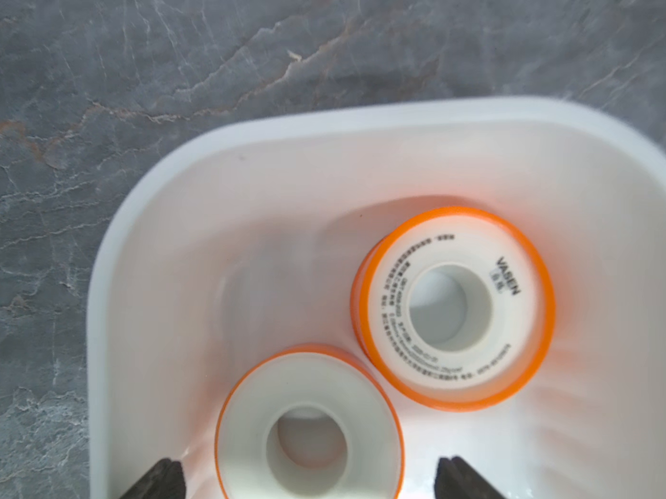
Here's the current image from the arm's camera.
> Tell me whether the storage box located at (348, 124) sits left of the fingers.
no
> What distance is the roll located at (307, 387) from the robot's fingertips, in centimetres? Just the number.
2.9
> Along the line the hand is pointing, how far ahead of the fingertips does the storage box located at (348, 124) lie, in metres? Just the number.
0.033
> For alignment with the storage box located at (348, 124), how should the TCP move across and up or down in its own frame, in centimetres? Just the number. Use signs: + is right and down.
1.1, -8.6
